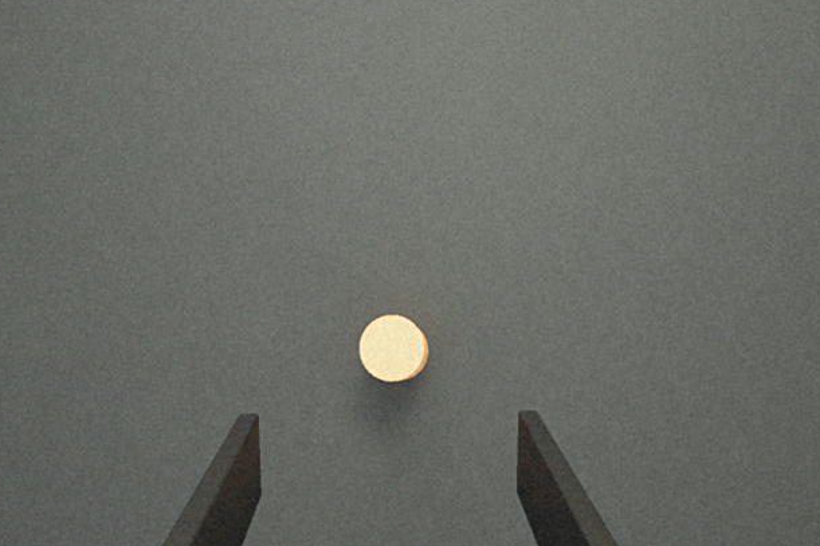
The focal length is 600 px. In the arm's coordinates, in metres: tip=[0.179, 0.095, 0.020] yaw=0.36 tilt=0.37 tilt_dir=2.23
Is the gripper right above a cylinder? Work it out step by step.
Cylinder: pixel (393, 349)
Going straight down, the gripper lands at: (419, 418)
Offset right in the picture ≈ -0.007 m
Offset up in the picture ≈ 0.028 m
Picture right, in the arm's axes = (cos(yaw), sin(yaw)) = (cos(0.36), sin(0.36)) = (0.936, 0.352)
Picture up, in the arm's axes = (-sin(yaw), cos(yaw)) = (-0.352, 0.936)
Move = offset right · picture right + offset up · picture up = -0.007 · (0.936, 0.352) + 0.028 · (-0.352, 0.936) = (-0.016, 0.024) m
New position = tip + move = (0.179, 0.095) + (-0.016, 0.024) = (0.163, 0.119) m
Length of the move = √((-0.016)² + 0.024²) = 0.029 m
Lined up (within 0.02 m)? 0.029 ≥ 0.02, so no
